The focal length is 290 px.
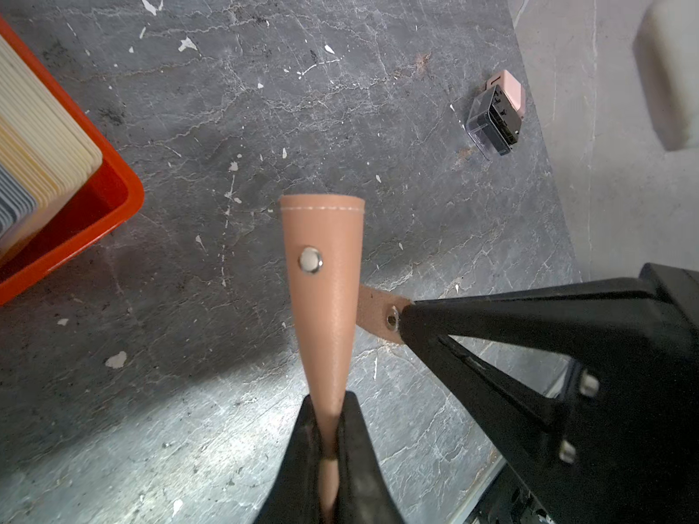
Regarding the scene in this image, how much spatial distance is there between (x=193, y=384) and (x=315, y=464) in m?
0.10

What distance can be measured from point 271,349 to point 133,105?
0.483 ft

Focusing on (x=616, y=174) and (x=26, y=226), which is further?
(x=616, y=174)

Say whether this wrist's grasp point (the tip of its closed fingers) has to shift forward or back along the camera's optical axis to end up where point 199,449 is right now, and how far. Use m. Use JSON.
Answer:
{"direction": "forward", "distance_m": 0.053}

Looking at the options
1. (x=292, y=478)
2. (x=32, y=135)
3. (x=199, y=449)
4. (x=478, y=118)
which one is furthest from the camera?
(x=478, y=118)

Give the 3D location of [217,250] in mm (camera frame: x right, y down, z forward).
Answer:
(-76, -7, 164)

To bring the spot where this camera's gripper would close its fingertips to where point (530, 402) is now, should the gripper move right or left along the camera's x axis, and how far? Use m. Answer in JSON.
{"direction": "right", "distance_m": 0.074}

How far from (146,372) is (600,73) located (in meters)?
0.64

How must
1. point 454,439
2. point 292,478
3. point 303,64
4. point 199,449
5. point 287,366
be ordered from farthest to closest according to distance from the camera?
point 454,439 > point 303,64 > point 287,366 > point 199,449 > point 292,478

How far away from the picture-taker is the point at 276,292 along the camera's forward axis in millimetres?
182

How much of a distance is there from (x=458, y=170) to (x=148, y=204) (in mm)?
286

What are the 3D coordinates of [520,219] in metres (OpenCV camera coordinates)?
(0.215, -0.051, 0.384)

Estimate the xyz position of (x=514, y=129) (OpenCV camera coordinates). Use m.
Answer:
(0.188, -0.143, 0.343)

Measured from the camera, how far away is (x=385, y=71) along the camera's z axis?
0.27m

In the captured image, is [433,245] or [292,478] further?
[433,245]

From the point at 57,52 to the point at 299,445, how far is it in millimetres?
197

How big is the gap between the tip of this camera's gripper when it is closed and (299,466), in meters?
0.03

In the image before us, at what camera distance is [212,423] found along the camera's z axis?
154mm

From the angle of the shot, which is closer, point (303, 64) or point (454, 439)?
point (303, 64)

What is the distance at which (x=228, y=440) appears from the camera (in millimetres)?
157

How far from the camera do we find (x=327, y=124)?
0.724ft

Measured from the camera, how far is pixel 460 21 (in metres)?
0.36

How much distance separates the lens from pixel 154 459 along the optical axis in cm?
13.7

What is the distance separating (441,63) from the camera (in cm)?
32.5

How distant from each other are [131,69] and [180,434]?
18.1cm

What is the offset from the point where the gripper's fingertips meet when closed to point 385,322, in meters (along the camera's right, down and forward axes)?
(0.023, -0.021, 0.042)

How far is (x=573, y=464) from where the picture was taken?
0.09 m
